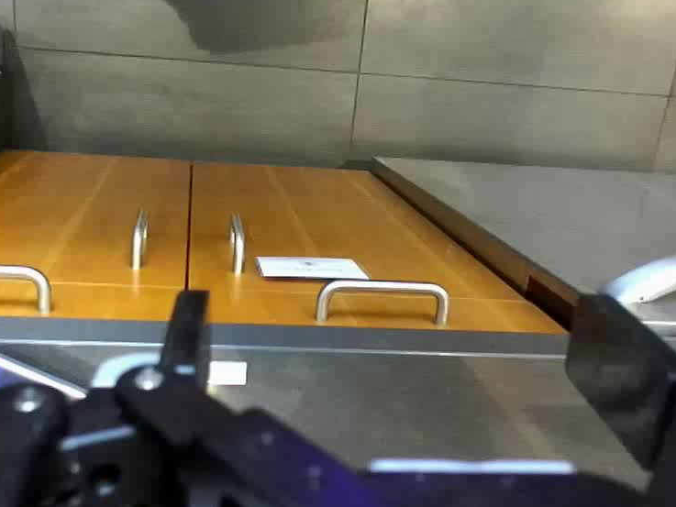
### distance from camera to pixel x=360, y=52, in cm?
119.0 centimeters

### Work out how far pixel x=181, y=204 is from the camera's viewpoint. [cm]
82.3 centimeters

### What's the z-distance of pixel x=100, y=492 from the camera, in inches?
4.3 inches

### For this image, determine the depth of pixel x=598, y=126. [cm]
132.0 centimeters

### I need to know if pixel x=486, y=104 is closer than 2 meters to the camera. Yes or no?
yes

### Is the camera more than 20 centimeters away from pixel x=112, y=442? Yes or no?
no

